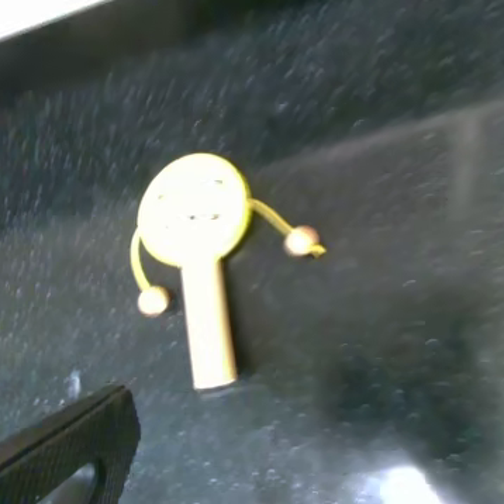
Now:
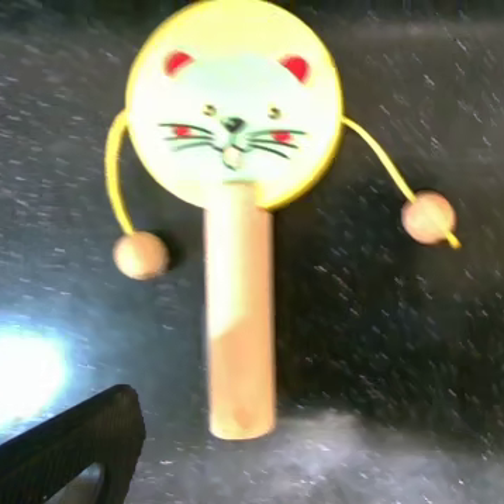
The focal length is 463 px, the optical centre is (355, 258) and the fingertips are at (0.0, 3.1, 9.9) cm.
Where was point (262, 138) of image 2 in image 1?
[205, 221]
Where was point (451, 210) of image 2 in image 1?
[312, 231]
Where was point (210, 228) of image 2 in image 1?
[184, 276]
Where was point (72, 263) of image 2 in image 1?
[120, 317]
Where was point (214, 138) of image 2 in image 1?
[180, 228]
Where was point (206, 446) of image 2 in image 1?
[203, 415]
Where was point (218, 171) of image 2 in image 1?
[185, 243]
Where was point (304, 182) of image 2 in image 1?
[234, 240]
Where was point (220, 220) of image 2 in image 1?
[187, 268]
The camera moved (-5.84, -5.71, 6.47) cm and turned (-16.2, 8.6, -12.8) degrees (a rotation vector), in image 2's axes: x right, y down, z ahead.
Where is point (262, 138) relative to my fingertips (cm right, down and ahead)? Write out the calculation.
In image 1: (205, 221)
Lens distortion: small
Without the rotation = (205, 221) rotated by (16.2, -8.6, 12.8) degrees = (138, 29)
Disparity in x = 138 - 262 = -124 px
Pixels from centre = 138 - 355 = -217 px
Depth = (focal length * move right - pixels from centre * move ahead) / disparity = (463 * (-5.84) - (-217) * 6.47) / (-124) = (-2703.92 - (-1403.99)) / (-124) = -1299.93 / (-124) = 10.5 cm
Right of the camera = (x - centre x) * depth / focal length = (262 - 355) * 10.5 / 463 = -2.1 cm
Down from the camera = (y - centre y) * depth / focal length = (138 - 258) * 10.5 / 463 = -2.7 cm
Offset = (right, down, depth) - fingertips = (-2.1, -2.7, 10.5) - (0.0, 3.1, 9.9) = (-2.1, -5.8, 0.6) cm
Is that point where the fingertips would close? no
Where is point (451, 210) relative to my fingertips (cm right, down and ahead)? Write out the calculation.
In image 1: (312, 231)
Lens distortion: small
Without the rotation = (312, 231) rotated by (16.2, -8.6, 12.8) degrees = (259, 74)
Disparity in x = 259 - 451 = -192 px
Pixels from centre = 259 - 355 = -96 px
Depth = (focal length * move right - pixels from centre * move ahead) / disparity = (463 * (-5.84) - (-96) * 6.47) / (-192) = (-2703.92 - (-621.12)) / (-192) = -2082.8 / (-192) = 10.8 cm
Right of the camera = (x - centre x) * depth / focal length = (451 - 355) * 10.8 / 463 = 2.2 cm
Down from the camera = (y - centre y) * depth / focal length = (210 - 258) * 10.8 / 463 = -1.1 cm
Offset = (right, down, depth) - fingertips = (2.2, -1.1, 10.8) - (0.0, 3.1, 9.9) = (2.2, -4.2, 0.9) cm
Is that point where the fingertips would close? no
